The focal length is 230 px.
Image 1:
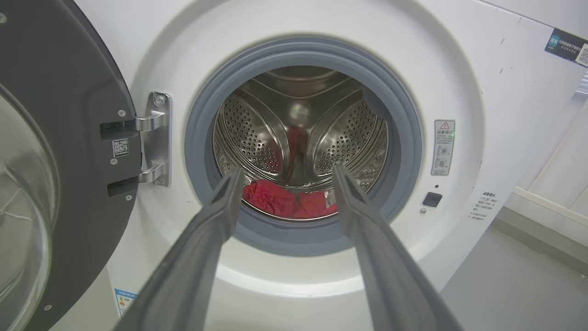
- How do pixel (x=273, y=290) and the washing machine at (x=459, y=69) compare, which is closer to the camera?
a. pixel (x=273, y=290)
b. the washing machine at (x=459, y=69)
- b
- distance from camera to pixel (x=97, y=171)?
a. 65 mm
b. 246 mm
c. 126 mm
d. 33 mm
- b
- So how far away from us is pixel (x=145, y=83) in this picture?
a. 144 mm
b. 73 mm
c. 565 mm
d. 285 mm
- d
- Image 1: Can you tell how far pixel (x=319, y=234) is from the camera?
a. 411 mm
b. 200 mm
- a
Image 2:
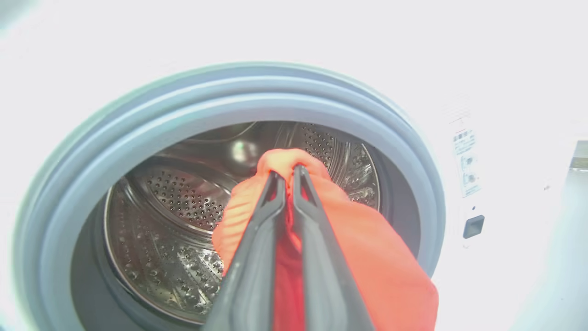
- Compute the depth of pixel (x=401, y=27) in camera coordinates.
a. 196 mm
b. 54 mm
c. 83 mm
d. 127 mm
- d
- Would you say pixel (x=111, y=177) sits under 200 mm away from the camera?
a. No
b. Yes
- b
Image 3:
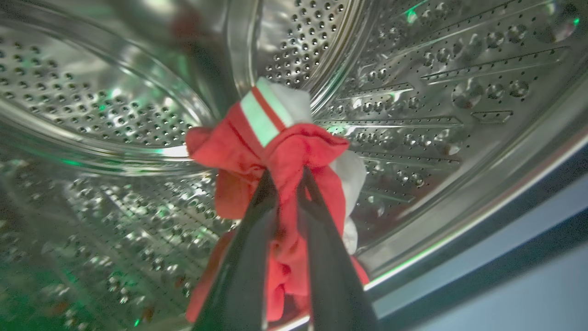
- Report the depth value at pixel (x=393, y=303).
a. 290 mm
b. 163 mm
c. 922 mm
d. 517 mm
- b
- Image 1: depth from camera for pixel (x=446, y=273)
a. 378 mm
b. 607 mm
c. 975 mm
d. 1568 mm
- a
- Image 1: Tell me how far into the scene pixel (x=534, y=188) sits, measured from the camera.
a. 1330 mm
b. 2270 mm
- a
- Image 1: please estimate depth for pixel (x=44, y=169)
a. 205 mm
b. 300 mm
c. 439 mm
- a
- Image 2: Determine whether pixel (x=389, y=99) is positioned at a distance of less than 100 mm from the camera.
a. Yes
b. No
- b
